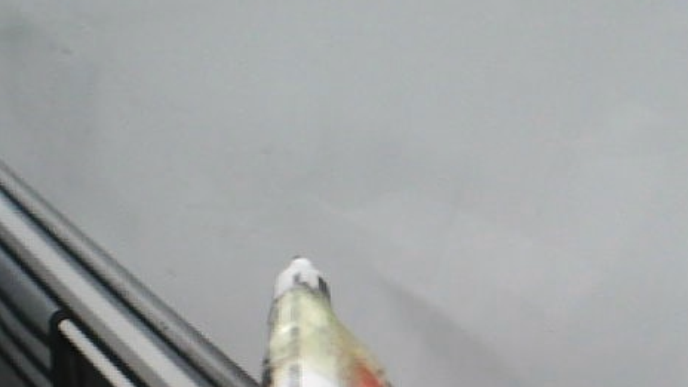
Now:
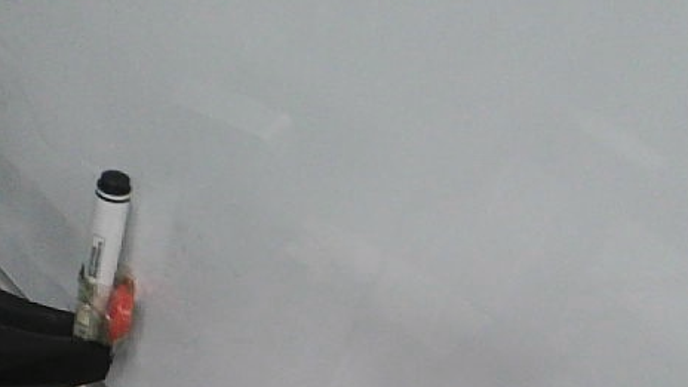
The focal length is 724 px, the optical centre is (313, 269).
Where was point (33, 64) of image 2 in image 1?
[102, 29]
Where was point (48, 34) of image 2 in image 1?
out of view
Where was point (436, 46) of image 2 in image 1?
out of view
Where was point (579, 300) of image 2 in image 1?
out of view
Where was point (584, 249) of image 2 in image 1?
out of view
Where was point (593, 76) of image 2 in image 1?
out of view
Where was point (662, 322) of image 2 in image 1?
out of view
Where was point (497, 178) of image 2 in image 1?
out of view
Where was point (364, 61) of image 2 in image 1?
out of view
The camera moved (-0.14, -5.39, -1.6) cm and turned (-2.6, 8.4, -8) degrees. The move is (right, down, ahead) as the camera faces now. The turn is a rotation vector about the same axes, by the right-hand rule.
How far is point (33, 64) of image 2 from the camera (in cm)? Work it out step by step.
In image 1: (102, 29)
Lens distortion: small
Corrected for the turn = (102, 29) rotated by (2.6, -8.4, 8) degrees = (18, -59)
Shift in y = -59 - 64 = -123 px
Pixels from centre = -59 - 269 = -328 px
Depth = (focal length · move down - pixels from centre · move ahead) / shift = (724 · (-5.39) - (-328) · (-1.6)) / (-123) = (-3902.36 - 524.8) / (-123) = -4427.16 / (-123) = 36.0 cm
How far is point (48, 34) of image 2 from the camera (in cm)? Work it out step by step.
In image 1: out of view, so can't triangulate
Depth by eye ≈ 34.8 cm
